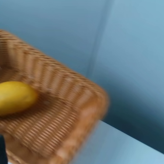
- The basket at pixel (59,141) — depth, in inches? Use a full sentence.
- The basket at pixel (59,141) is at a depth of 18.9 inches.
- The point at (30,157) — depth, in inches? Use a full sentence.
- The point at (30,157) is at a depth of 16.7 inches.
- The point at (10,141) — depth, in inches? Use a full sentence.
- The point at (10,141) is at a depth of 17.7 inches.
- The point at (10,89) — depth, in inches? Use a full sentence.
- The point at (10,89) is at a depth of 18.9 inches.
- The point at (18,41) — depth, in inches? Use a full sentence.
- The point at (18,41) is at a depth of 19.7 inches.
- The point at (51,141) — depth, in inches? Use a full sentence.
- The point at (51,141) is at a depth of 18.9 inches.
